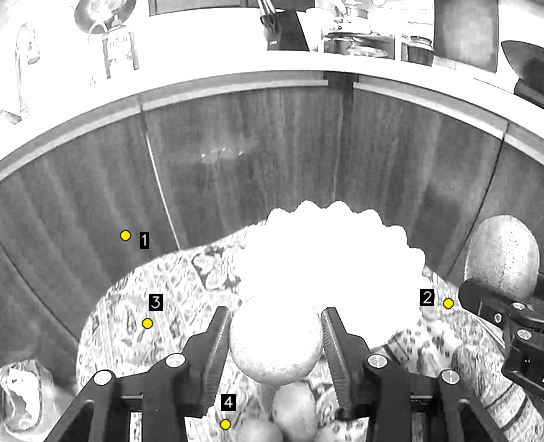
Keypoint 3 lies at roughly 33.2 cm from the camera.
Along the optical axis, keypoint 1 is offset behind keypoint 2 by 14.4 cm.
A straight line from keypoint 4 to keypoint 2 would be 37.4 cm long.
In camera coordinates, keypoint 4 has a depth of 21.8 cm.
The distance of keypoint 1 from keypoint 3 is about 21.7 cm.
